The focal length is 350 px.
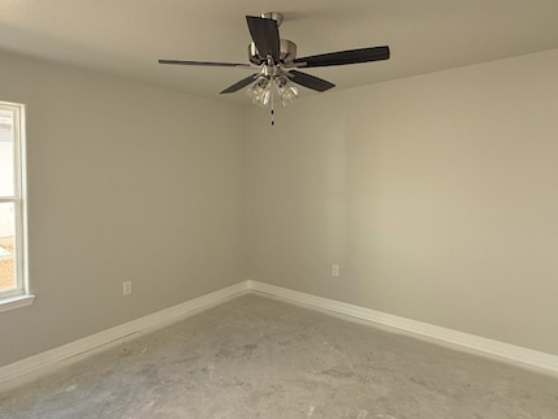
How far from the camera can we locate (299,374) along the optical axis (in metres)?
2.78

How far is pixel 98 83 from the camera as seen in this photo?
2.98 meters

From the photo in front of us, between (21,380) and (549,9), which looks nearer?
(549,9)

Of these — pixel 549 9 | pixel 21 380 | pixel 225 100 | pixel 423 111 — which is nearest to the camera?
pixel 549 9

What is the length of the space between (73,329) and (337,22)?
317 centimetres

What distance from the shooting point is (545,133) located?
9.16ft

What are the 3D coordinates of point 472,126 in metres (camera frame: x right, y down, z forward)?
(1.67, -0.73, 3.09)

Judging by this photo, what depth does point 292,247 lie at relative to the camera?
4.31 meters

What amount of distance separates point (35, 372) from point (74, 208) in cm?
129

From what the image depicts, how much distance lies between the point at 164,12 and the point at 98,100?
149 cm

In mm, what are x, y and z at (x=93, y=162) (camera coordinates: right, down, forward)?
(-1667, -432, 3016)

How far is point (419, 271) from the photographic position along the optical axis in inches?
137

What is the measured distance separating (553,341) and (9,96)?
4553 millimetres

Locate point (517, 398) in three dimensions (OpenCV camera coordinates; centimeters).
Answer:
(159, 125, 255)

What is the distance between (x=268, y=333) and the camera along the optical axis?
3451 millimetres

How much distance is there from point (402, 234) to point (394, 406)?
1.59 m

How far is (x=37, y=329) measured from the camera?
2.75 metres

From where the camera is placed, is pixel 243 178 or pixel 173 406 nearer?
pixel 173 406

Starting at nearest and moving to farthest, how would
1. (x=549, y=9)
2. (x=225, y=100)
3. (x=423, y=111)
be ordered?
(x=549, y=9) < (x=423, y=111) < (x=225, y=100)

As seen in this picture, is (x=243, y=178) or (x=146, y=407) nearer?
(x=146, y=407)

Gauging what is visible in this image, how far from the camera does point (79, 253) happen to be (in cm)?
300

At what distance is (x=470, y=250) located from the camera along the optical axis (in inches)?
126

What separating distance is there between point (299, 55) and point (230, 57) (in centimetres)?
54
